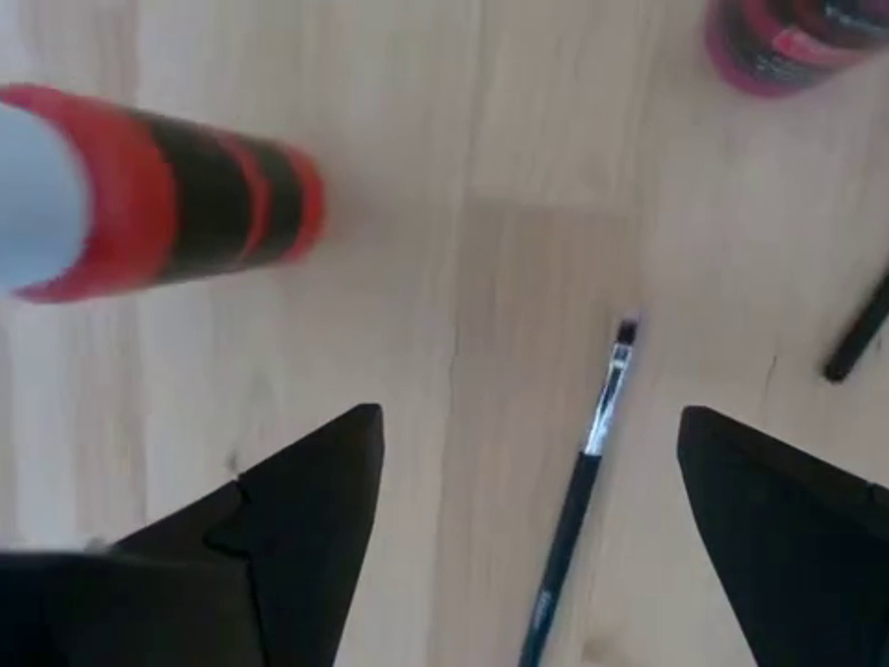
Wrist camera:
If a depth cutoff kept only the closer of the thin brush at (580, 486) and the red bottle at (112, 186), would the thin brush at (580, 486) be cut out?
yes
For the thin brush at (580, 486) and the red bottle at (112, 186) to be equally far from the camera by moving only the red bottle at (112, 186), should the red bottle at (112, 186) go toward the camera or away from the camera?
away from the camera
If the screen darkens row by row starting at the top, which of the thin brush at (580, 486) or the red bottle at (112, 186) goes dark first?
the red bottle
Supposing the image were spun a quarter turn twice, would the red bottle at (112, 186) lie to the right or left of the thin brush at (580, 486)?
right
If a robot misplaced the thin brush at (580, 486) onto the red bottle at (112, 186)'s location, which direction in the image fixes it, left or right?
right
The pink bottle at (817, 34) would fall on which page of a book spread, right or left, if the image is printed mirrored?
left
